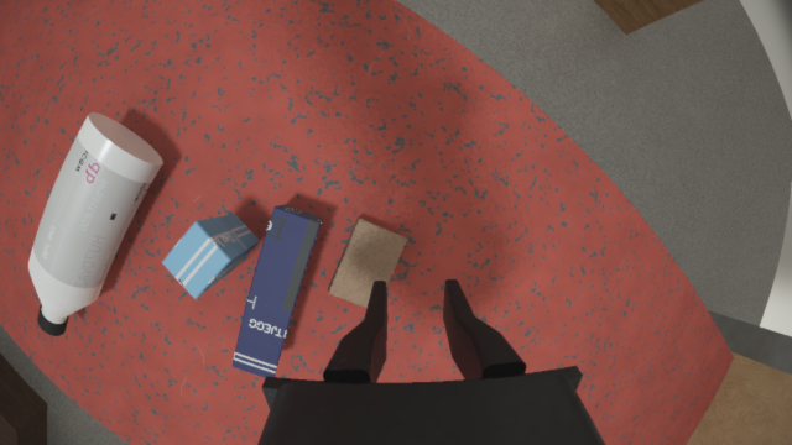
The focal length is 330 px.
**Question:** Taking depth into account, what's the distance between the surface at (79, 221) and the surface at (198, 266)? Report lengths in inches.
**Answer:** approximately 4.0 inches

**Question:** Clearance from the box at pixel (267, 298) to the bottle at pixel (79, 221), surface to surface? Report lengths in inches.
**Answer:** approximately 3.7 inches

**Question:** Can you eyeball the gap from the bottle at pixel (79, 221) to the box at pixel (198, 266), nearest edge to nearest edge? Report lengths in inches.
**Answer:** approximately 2.2 inches

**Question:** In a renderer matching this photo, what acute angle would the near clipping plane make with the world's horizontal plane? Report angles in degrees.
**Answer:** approximately 12°

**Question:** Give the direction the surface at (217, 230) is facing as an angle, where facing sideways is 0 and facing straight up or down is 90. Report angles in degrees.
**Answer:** approximately 0°

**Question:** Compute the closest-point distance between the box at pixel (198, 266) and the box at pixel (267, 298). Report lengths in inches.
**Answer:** approximately 0.4 inches

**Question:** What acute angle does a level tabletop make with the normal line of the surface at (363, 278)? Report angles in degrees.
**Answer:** approximately 90°

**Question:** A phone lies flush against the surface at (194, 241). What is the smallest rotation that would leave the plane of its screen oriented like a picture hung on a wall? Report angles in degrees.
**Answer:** approximately 90°

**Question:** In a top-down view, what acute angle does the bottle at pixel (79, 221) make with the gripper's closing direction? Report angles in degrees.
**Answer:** approximately 52°

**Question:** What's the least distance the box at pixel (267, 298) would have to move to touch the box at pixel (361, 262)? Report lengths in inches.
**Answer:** approximately 0.8 inches

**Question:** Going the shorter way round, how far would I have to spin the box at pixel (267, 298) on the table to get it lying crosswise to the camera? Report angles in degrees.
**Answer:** approximately 70°

